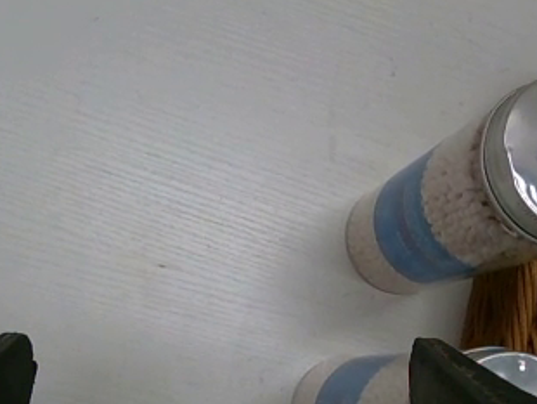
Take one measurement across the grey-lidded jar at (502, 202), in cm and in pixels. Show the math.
Physical size ≈ 5.2 cm
Opposite edges: (466, 129), (531, 259)
Size in the image = √((531 − 466)² + (259 − 129)²) = 145 px
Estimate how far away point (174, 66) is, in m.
0.354
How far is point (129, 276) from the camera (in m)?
0.334
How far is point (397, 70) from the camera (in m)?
0.380
